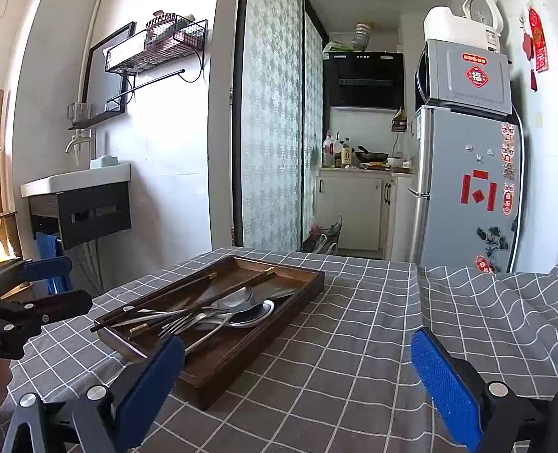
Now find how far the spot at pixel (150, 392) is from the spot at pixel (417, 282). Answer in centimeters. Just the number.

43.3

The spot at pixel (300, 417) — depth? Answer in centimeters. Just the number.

18.3

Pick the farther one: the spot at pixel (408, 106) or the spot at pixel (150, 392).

spot at pixel (408, 106)

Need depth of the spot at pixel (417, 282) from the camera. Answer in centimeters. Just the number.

41.0

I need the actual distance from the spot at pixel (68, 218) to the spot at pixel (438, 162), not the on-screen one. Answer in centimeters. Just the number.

123.8

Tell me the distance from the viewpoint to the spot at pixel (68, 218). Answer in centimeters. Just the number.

75.3

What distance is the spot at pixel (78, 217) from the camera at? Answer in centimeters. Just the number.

81.3

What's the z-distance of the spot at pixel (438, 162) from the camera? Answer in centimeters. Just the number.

80.3

